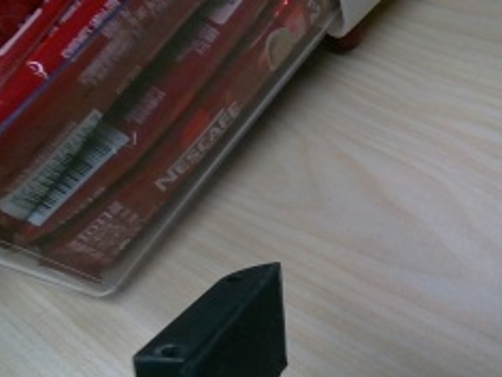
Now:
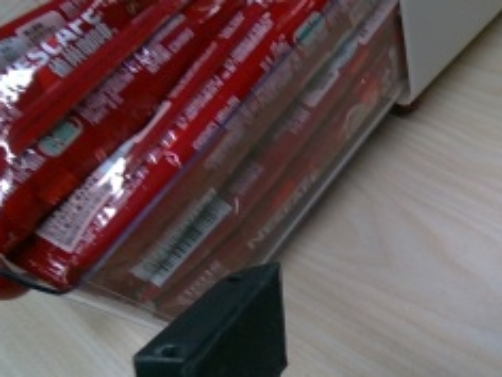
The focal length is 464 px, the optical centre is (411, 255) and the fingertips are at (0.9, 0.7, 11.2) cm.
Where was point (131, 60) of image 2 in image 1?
out of view
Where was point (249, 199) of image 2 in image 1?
[151, 129]
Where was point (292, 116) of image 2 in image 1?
[197, 34]
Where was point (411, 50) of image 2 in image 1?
out of view
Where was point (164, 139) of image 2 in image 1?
[34, 52]
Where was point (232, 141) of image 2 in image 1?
[116, 53]
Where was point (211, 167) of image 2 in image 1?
[90, 82]
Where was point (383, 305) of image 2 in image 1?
[315, 251]
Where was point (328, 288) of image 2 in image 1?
[254, 235]
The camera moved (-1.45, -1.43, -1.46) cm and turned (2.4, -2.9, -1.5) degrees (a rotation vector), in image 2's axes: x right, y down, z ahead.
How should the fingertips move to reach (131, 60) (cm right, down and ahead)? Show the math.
Same point in image 1: out of view, so can't triangulate
Estimated depth: about 14.2 cm
Right of the camera = (x - centre x) * depth / focal length = (131 - 411) * 14.2 / 464 = -8.6 cm
Down from the camera = (y - centre y) * depth / focal length = (60 - 255) * 14.2 / 464 = -6.0 cm
From the fingertips = (right, down, depth) - fingertips = (-8.6, -6.0, 14.2) - (0.9, 0.7, 11.2) = (-9.5, -6.7, 3.0) cm
Is that point where the fingertips would close? no
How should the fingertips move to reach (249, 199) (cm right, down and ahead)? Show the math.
Same point in image 1: (151, 129)
Lens distortion: small
With the camera's turn undone = (151, 129) rotated by (-2.4, 2.9, 1.5) degrees = (187, 146)
Disparity in x = 187 - 249 = -62 px
Pixels from centre = 187 - 411 = -224 px
Depth = (focal length * move right - pixels from centre * move ahead) / disparity = (464 * (-1.45) - (-224) * (-1.46)) / (-62) = (-672.8 - 327.04) / (-62) = -999.84 / (-62) = 16.1 cm
Right of the camera = (x - centre x) * depth / focal length = (249 - 411) * 16.1 / 464 = -5.6 cm
Down from the camera = (y - centre y) * depth / focal length = (199 - 255) * 16.1 / 464 = -1.9 cm
From the fingertips = (right, down, depth) - fingertips = (-5.6, -1.9, 16.1) - (0.9, 0.7, 11.2) = (-6.5, -2.6, 4.9) cm
Is that point where the fingertips would close? no
